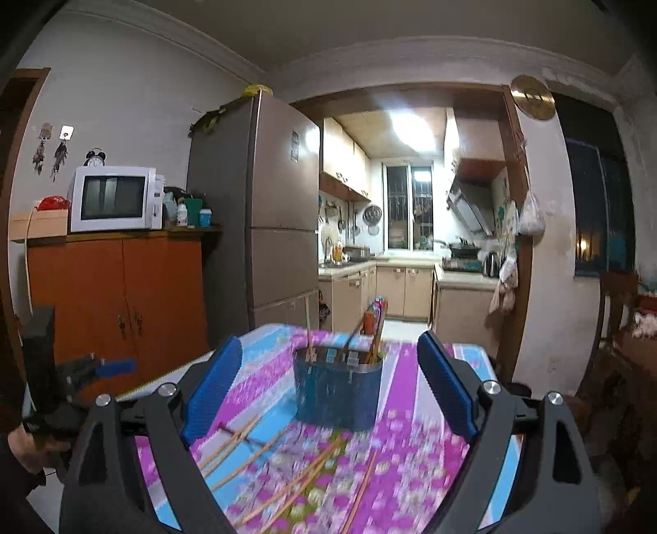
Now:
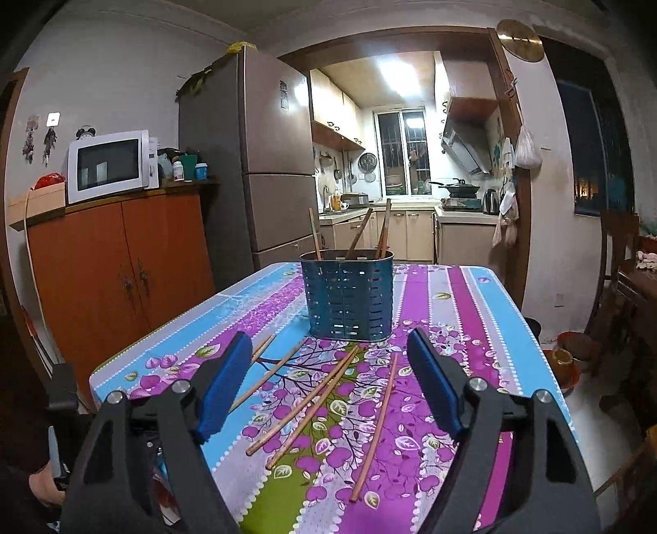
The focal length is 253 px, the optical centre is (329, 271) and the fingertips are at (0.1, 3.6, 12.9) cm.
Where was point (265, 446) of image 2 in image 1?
[248, 523]
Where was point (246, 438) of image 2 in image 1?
[231, 513]
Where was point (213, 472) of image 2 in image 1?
out of view
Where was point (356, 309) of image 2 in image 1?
[341, 407]
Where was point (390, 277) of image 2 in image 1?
[378, 376]
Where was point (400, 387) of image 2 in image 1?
[374, 485]
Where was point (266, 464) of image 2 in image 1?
out of view
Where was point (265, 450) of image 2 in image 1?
[248, 526]
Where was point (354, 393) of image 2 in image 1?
[331, 485]
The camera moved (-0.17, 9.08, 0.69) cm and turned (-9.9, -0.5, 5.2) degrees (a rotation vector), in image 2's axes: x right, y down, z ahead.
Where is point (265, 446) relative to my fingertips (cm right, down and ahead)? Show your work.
In image 1: (248, 523)
Lens distortion: too large to triangulate
Estimated depth: about 21.8 cm
Right of the camera: about -6.9 cm
Down from the camera: about 18.9 cm
Offset = (right, down, depth) - fingertips = (-6.9, 18.9, 21.8) - (0.1, 3.6, 12.9) = (-7.0, 15.3, 8.9) cm
Between the fingers? no
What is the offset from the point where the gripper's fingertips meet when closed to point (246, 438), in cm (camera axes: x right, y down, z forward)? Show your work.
In image 1: (231, 513)
Lens distortion: too large to triangulate
Estimated depth: about 22.8 cm
Right of the camera: about -9.4 cm
Down from the camera: about 18.8 cm
Offset = (right, down, depth) - fingertips = (-9.4, 18.8, 22.8) - (0.1, 3.6, 12.9) = (-9.5, 15.2, 9.9) cm
Between the fingers? no
